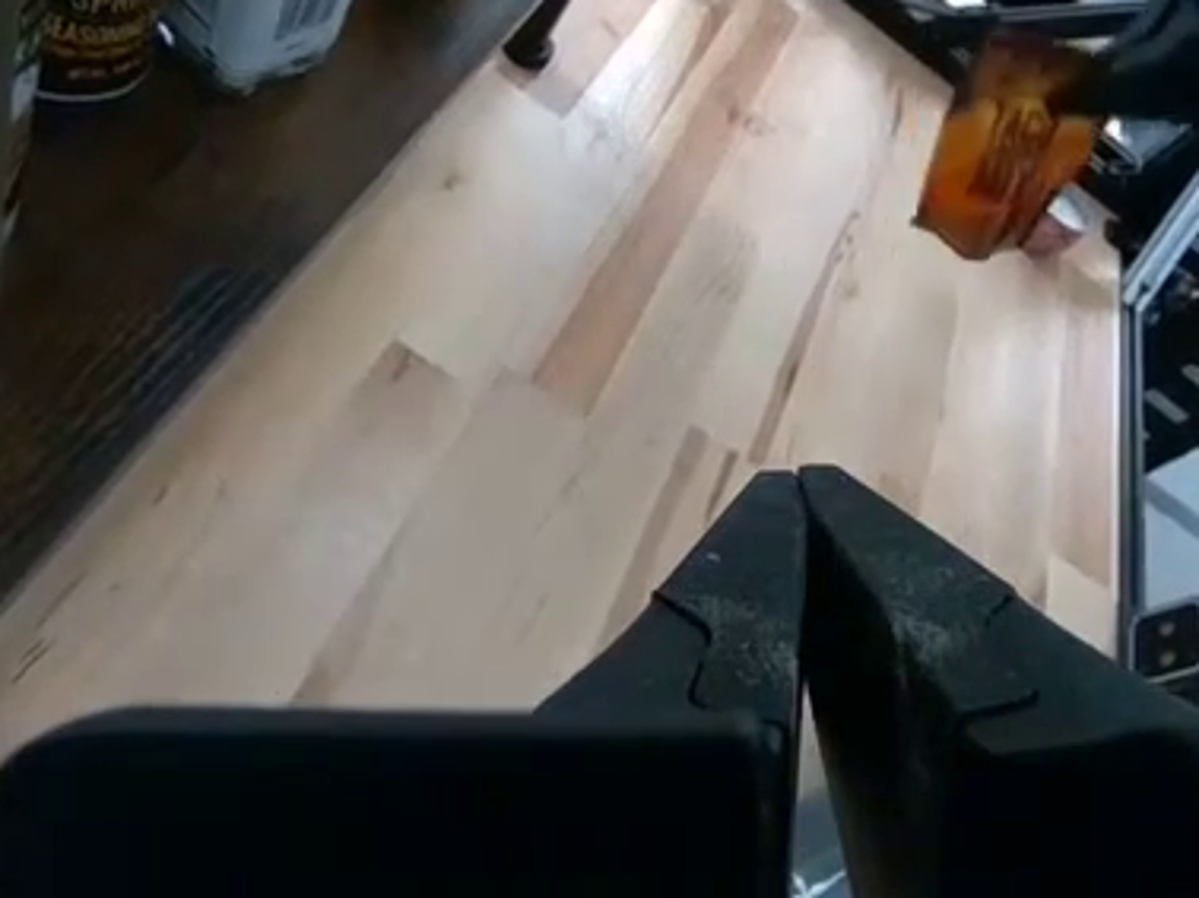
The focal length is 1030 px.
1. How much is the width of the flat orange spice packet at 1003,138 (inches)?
2.8 inches
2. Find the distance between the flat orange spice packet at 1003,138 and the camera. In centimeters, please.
47.5 centimeters
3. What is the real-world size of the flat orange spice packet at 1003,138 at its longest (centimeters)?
10.8 centimeters
